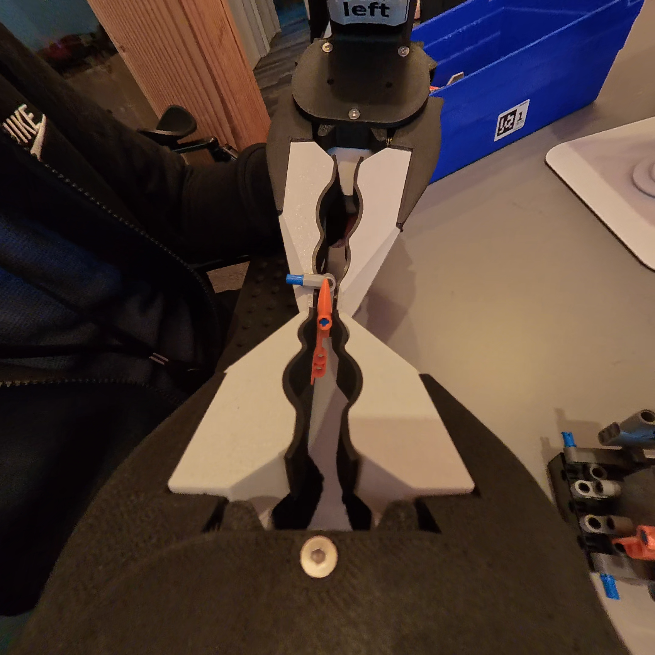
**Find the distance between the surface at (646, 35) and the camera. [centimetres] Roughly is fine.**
I'd say 48 centimetres.

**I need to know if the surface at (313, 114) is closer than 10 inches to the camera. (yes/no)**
Yes.

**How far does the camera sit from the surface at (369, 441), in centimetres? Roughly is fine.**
That's 7 centimetres.

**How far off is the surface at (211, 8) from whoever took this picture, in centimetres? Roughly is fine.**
Around 58 centimetres.

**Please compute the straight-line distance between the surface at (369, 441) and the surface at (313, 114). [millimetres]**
That's roughly 169 millimetres.

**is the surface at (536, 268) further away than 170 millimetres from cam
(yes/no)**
Yes.

